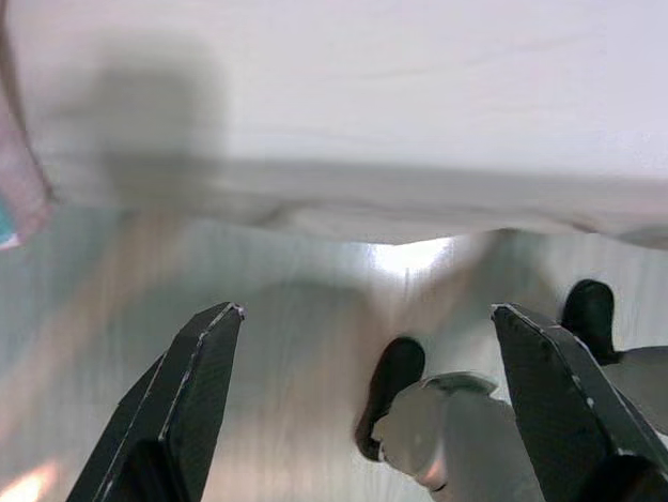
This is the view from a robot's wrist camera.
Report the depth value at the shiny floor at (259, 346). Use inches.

The depth of the shiny floor at (259, 346) is 26.2 in.

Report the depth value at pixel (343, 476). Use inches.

The depth of pixel (343, 476) is 26.8 in.

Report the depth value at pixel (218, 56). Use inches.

The depth of pixel (218, 56) is 8.2 in.

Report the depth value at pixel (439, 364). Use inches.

The depth of pixel (439, 364) is 26.5 in.

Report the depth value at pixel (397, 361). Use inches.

The depth of pixel (397, 361) is 25.3 in.

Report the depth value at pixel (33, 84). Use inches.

The depth of pixel (33, 84) is 7.7 in.

